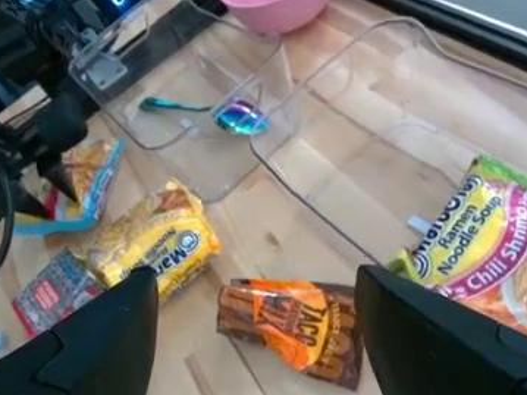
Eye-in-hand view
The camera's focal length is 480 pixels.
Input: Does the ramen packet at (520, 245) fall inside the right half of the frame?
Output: Yes.
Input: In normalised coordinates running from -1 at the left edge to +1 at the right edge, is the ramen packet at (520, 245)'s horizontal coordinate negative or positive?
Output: Positive.
